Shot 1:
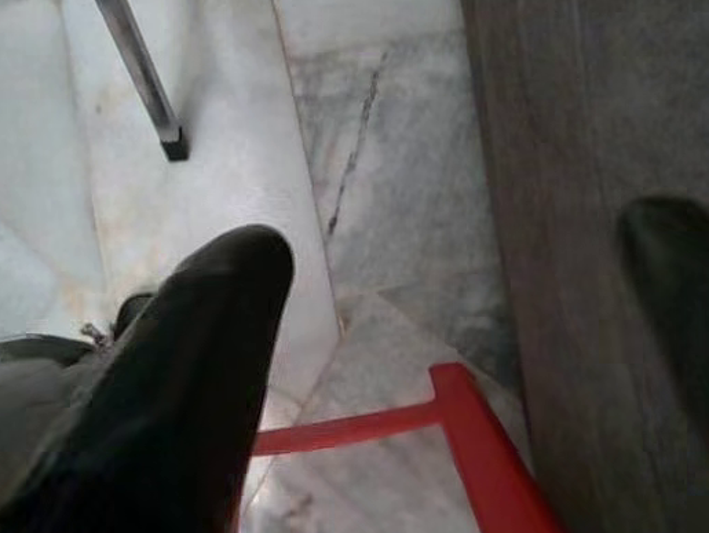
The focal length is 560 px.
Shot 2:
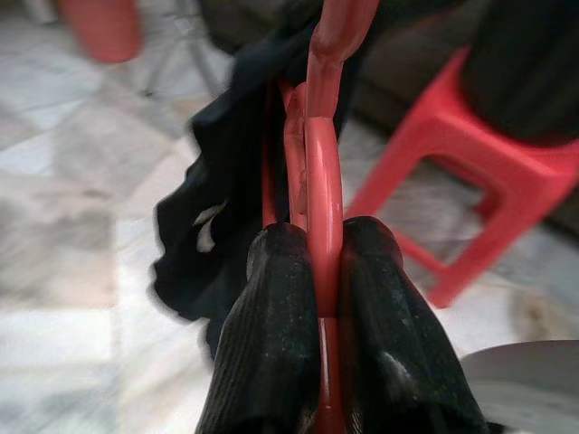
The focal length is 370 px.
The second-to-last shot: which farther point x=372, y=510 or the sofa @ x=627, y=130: point x=372, y=510
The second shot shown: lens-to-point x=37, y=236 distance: 0.83 m
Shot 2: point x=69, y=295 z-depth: 0.77 m
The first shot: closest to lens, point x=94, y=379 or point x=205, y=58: point x=94, y=379
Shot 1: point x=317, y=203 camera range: 0.64 m
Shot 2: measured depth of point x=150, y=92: 1.08 m
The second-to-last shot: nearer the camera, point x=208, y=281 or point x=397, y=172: point x=208, y=281
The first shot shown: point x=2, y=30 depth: 0.59 m
